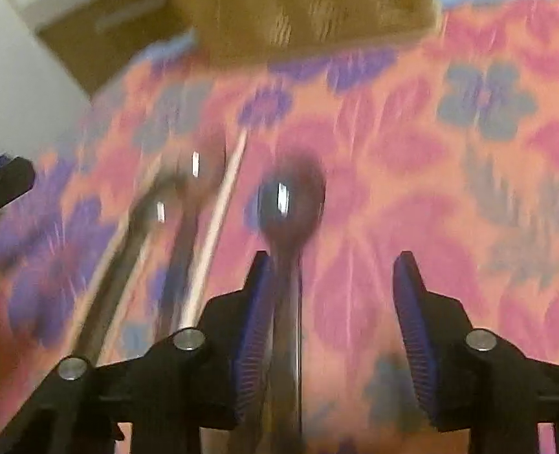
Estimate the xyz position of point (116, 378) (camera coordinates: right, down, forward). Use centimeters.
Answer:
(-3.7, 3.5, 8.0)

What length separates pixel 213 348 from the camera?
85mm

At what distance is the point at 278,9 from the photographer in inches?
9.34

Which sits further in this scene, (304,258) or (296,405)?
(304,258)

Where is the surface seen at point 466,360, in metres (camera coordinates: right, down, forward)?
(0.038, 0.029, 0.074)

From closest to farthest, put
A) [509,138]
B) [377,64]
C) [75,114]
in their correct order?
[509,138], [377,64], [75,114]

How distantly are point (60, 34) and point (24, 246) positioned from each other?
0.42 meters

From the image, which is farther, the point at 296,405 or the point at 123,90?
the point at 123,90

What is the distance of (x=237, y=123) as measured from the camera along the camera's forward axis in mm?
260

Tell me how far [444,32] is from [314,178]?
142 millimetres

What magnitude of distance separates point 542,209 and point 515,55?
0.370 ft

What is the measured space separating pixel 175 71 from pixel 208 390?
1.044ft

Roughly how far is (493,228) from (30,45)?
27.94 inches

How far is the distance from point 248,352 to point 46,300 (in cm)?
23.0

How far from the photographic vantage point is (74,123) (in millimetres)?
361

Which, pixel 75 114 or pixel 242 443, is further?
pixel 75 114

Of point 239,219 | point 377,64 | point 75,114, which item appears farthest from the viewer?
point 75,114

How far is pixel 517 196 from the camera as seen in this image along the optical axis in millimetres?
160

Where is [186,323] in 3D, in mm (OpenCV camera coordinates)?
(-48, 49, 194)

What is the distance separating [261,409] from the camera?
0.16 m

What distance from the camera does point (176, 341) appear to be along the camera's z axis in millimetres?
84

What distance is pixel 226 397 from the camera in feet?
0.24

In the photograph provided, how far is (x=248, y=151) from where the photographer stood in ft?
0.79
